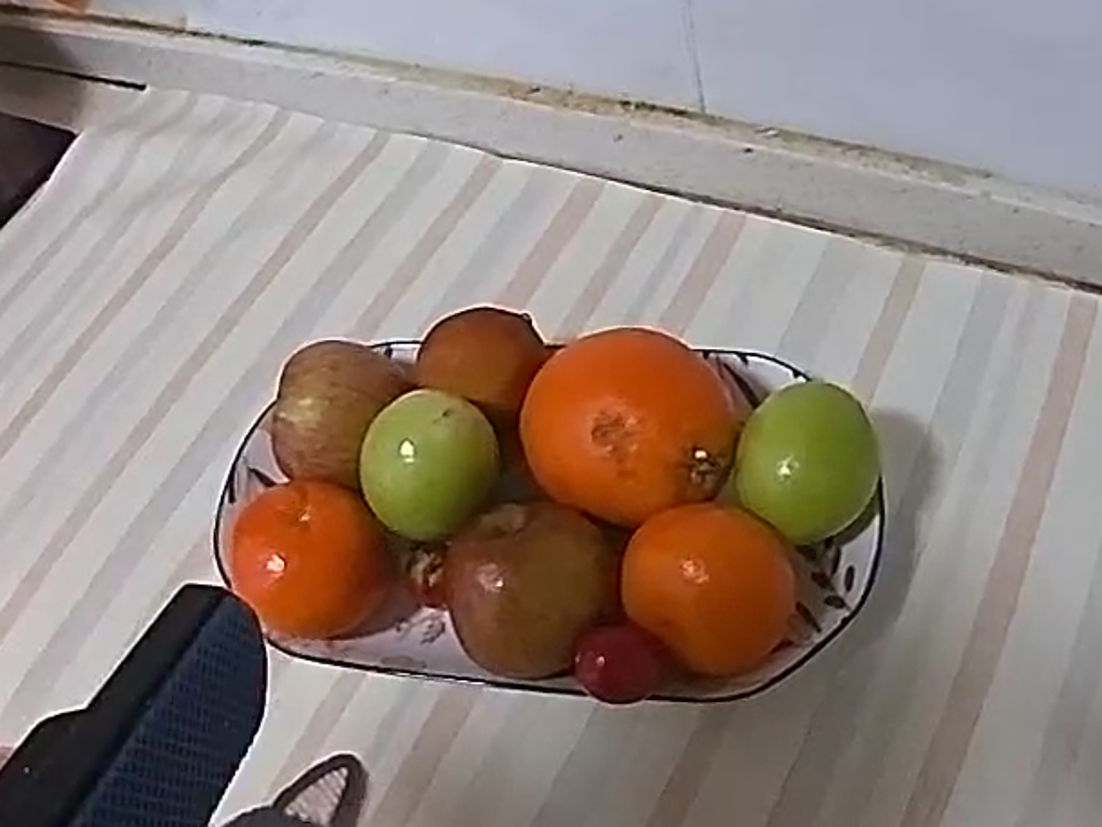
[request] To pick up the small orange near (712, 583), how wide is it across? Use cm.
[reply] 6.3 cm
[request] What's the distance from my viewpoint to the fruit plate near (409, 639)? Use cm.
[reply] 41.7 cm
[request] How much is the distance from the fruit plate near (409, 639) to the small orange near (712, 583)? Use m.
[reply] 0.135 m
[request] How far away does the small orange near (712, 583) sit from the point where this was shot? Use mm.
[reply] 369 mm
